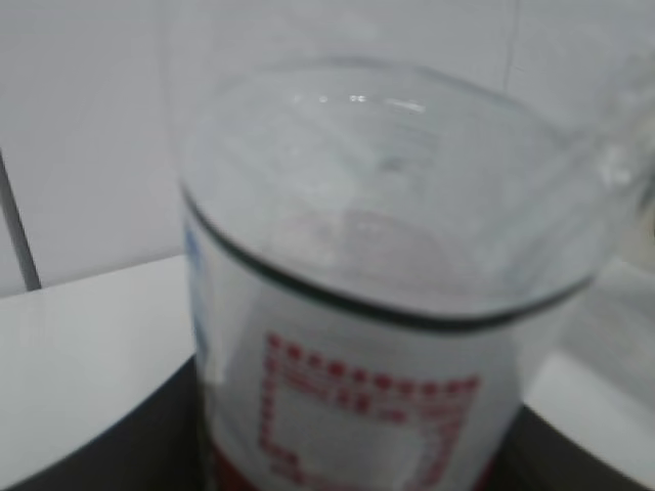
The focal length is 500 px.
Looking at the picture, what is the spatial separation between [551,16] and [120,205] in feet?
1.201

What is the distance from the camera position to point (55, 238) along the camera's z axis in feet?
1.079

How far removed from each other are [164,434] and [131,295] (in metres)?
0.267

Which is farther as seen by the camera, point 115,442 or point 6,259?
point 6,259

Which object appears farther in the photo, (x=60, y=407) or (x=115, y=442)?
(x=60, y=407)

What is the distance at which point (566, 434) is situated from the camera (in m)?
0.228

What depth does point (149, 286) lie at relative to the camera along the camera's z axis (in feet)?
1.093

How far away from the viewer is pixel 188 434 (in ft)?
0.275

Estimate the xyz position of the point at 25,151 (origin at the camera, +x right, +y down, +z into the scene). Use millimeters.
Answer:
(-177, -45, 298)

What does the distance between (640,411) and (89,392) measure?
26.5 cm

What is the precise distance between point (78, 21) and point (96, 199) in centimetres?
10.8

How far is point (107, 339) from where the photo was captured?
0.286 m

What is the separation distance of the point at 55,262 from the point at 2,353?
76 millimetres

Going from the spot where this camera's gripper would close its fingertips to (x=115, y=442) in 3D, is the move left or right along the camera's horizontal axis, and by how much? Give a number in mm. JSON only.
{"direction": "left", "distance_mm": 34}

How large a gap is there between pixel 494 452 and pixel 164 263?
315 millimetres

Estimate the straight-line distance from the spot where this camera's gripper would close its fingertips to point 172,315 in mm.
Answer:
209

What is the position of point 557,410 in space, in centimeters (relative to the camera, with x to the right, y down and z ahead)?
(10.9, 8.6, 24.0)

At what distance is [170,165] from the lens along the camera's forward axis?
34.2 centimetres

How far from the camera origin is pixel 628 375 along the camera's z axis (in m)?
0.257

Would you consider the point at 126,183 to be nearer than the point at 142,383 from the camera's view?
No

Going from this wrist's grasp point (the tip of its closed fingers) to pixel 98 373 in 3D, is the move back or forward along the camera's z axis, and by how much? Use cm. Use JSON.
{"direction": "forward", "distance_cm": 14.2}

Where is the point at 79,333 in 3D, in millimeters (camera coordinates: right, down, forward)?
(-142, 61, 290)

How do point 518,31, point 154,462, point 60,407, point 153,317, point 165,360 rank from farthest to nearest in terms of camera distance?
point 518,31 → point 153,317 → point 165,360 → point 60,407 → point 154,462

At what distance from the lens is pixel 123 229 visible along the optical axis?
1.141 feet

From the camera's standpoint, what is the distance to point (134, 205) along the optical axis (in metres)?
0.343

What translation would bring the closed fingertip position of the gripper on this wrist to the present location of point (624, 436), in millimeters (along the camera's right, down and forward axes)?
(130, 58, 107)

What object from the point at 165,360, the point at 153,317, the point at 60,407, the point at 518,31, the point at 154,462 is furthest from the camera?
the point at 518,31
